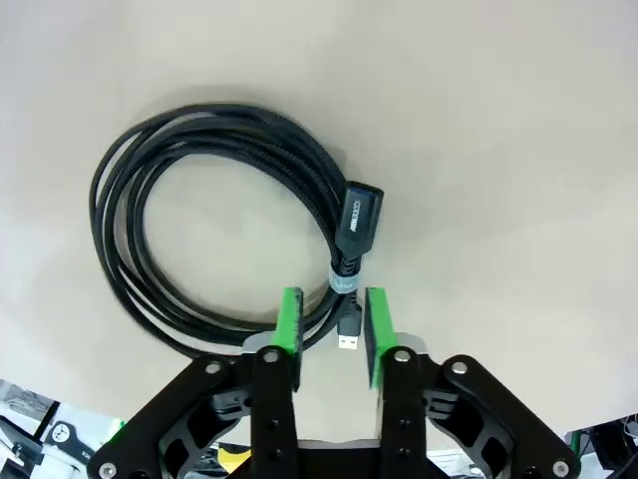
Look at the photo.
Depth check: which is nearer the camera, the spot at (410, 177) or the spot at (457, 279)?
spot at (410, 177)
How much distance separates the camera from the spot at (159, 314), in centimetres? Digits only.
21.9
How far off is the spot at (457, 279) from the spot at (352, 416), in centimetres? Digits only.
15.4
